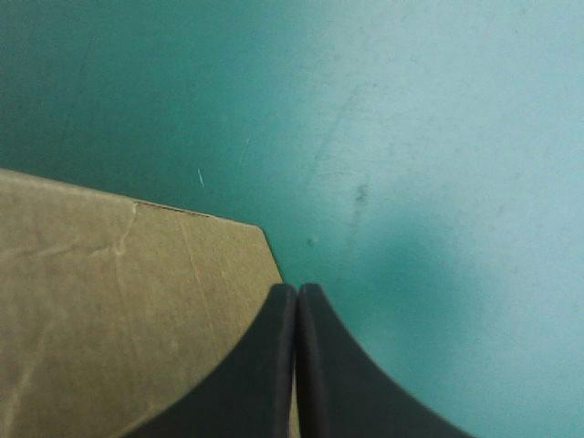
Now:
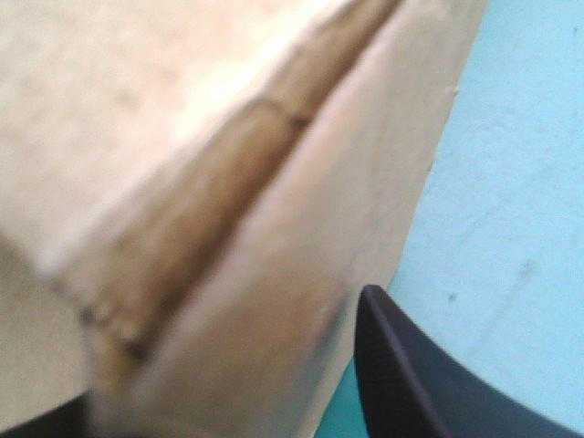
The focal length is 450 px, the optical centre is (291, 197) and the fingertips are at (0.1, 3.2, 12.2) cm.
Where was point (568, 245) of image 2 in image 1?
[388, 159]
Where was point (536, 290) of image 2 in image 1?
[373, 210]
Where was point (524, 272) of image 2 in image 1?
[359, 197]
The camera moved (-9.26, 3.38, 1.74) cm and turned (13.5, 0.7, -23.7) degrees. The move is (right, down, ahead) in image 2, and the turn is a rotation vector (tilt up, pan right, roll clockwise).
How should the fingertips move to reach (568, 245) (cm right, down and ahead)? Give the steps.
Match in image 1: (388, 159)
Lens distortion: small
With the camera's turn undone = (388, 159) rotated by (-13.5, -0.7, 23.7) degrees = (369, 305)
Parallax in x = 369 - 568 = -199 px
Pixels from centre = 369 - 291 = 78 px
Depth = (focal length * move right - pixels from centre * move ahead) / parallax = (450 * (-9.26) - 78 * 1.74) / (-199) = (-4167 - 135.72) / (-199) = -4302.72 / (-199) = 21.6 cm
Right of the camera ≈ 13.1 cm
Down from the camera ≈ 2.3 cm
Offset = (right, down, depth) - fingertips = (13.1, 2.3, 21.6) - (0.1, 3.2, 12.2) = (13.0, -0.9, 9.4) cm
Between the fingers? no
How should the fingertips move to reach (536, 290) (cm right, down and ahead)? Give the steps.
Match in image 1: (373, 210)
Lens distortion: small
With the camera's turn undone = (373, 210) rotated by (-13.5, -0.7, 23.7) degrees = (336, 348)
Parallax in x = 336 - 536 = -200 px
Pixels from centre = 336 - 291 = 45 px
Depth = (focal length * move right - pixels from centre * move ahead) / parallax = (450 * (-9.26) - 45 * 1.74) / (-200) = (-4167 - 78.3) / (-200) = -4245.3 / (-200) = 21.2 cm
Right of the camera ≈ 11.4 cm
Down from the camera ≈ 4.3 cm
Offset = (right, down, depth) - fingertips = (11.4, 4.3, 21.2) - (0.1, 3.2, 12.2) = (11.3, 1.1, 9.0) cm
Between the fingers? no
